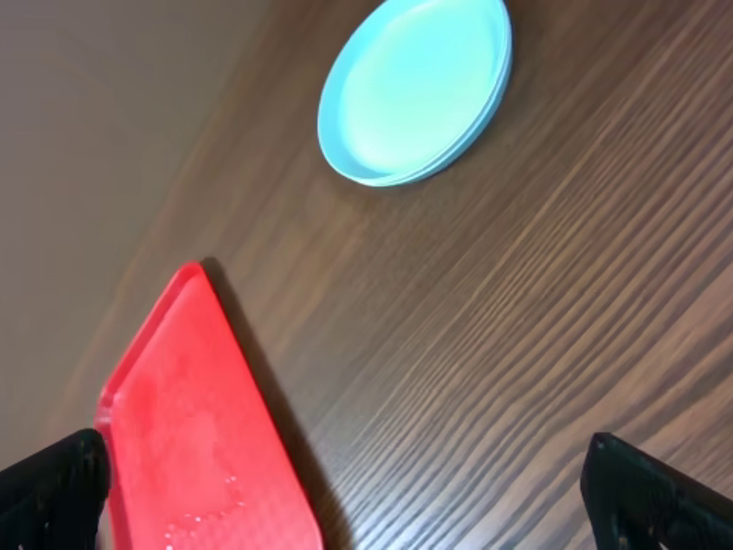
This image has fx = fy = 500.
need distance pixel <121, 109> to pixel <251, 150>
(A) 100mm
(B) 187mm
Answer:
(B)
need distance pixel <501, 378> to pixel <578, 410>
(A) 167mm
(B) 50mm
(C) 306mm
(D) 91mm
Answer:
(B)
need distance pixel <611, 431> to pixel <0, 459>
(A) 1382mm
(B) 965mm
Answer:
(B)
